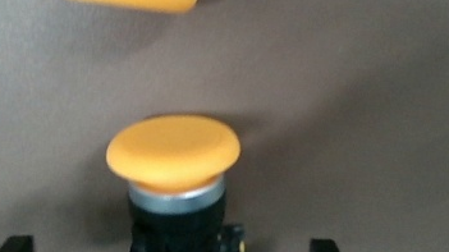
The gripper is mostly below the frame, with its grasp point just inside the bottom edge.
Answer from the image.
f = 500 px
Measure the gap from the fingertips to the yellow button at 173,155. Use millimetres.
It's 45 millimetres.

